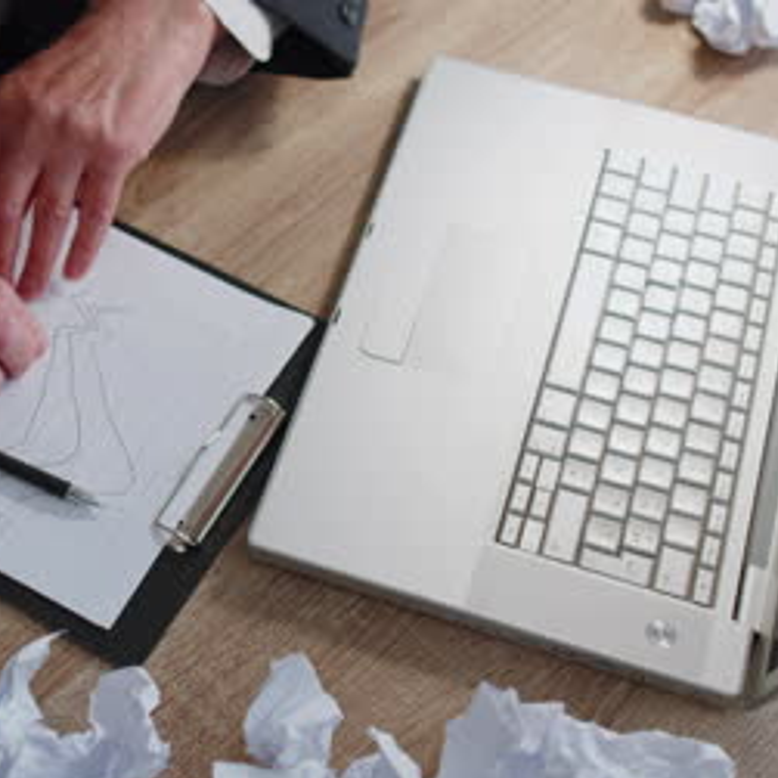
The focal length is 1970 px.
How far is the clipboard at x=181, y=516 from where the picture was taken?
101.9 centimetres
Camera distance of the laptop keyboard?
107.2 centimetres
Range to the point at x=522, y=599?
99.6 centimetres
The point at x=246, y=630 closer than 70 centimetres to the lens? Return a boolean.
false
